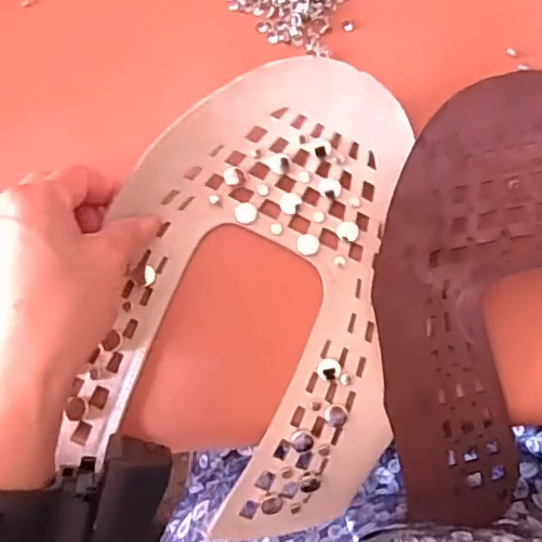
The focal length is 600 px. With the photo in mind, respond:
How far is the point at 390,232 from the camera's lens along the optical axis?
0.319 meters

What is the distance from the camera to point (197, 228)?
0.333 metres

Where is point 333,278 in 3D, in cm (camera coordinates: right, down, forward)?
(3.5, 0.4, 32.7)

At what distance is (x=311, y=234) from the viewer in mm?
329

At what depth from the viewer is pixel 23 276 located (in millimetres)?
253

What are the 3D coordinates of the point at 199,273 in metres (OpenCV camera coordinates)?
(-0.038, 0.001, 0.330)

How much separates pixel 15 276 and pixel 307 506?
18.7 cm

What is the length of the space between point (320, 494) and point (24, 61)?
0.982ft

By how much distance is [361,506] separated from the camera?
394mm

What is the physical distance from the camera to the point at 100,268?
10.64 inches

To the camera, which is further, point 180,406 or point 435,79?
point 435,79

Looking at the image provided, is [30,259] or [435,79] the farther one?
[435,79]

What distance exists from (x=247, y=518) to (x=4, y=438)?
0.461 ft

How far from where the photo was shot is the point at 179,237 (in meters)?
0.333

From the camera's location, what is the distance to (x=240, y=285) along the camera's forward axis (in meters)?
0.329

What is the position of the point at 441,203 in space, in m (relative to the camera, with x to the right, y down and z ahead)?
(0.092, -0.036, 0.316)

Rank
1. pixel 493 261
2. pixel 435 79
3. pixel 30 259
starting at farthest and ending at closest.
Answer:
pixel 435 79, pixel 493 261, pixel 30 259

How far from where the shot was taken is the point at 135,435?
12.28 inches

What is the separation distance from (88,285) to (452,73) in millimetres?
243

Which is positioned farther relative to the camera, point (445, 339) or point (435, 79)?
point (435, 79)

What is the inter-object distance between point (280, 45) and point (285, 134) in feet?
0.227

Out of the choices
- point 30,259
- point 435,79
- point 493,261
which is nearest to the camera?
point 30,259

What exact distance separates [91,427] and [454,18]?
31.6 cm
